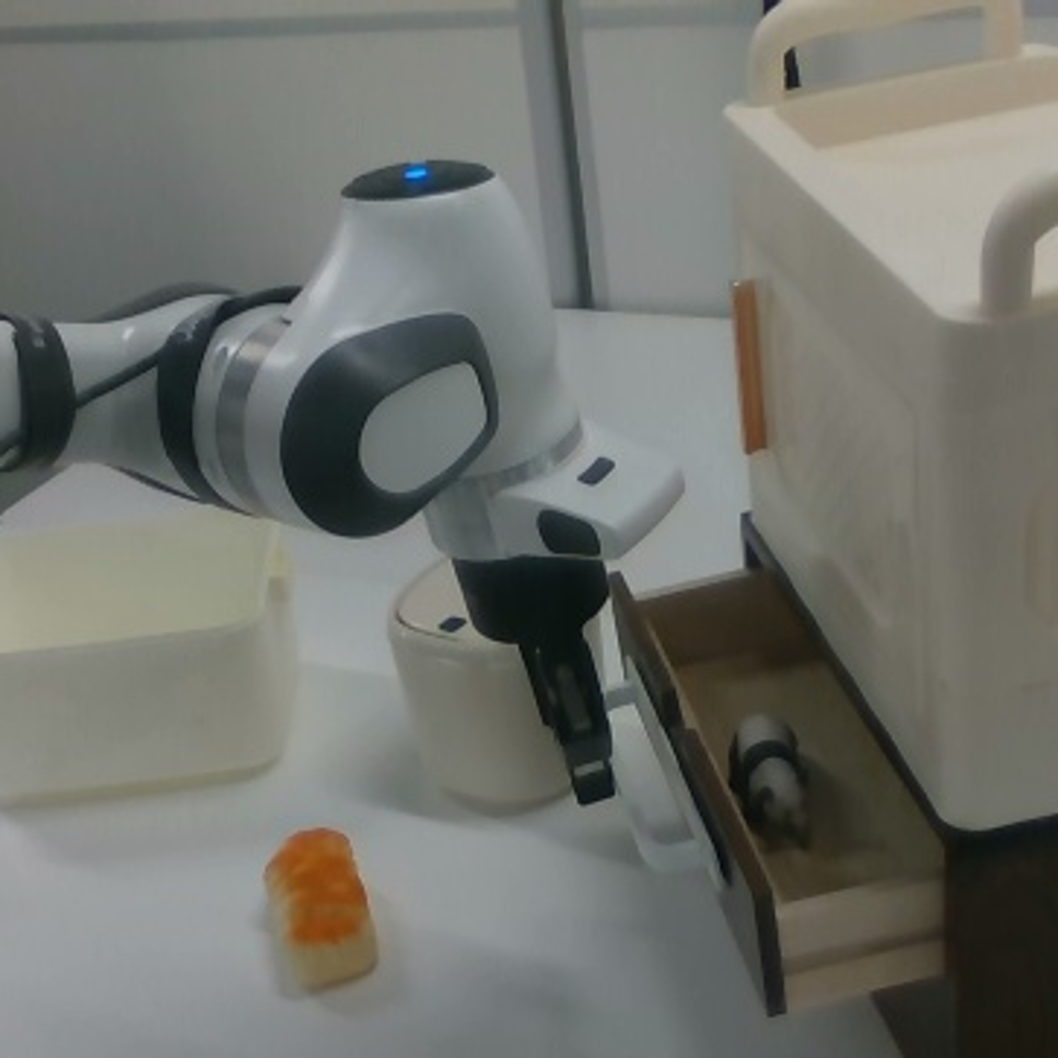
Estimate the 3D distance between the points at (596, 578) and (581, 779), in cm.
12.9
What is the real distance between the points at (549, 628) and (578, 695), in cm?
3.9
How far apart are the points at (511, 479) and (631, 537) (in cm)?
6.2
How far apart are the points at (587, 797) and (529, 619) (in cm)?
13.5
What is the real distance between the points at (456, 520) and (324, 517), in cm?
10.4
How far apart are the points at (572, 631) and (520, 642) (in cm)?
2.7
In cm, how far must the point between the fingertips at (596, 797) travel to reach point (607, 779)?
1.7
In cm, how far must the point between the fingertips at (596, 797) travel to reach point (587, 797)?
1.9
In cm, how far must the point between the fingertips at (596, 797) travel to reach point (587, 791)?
2.1
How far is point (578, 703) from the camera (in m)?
0.885
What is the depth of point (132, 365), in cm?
78.7
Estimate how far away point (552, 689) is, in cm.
88.8
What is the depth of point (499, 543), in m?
0.838
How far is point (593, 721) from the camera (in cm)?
88.0
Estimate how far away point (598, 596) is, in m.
0.882
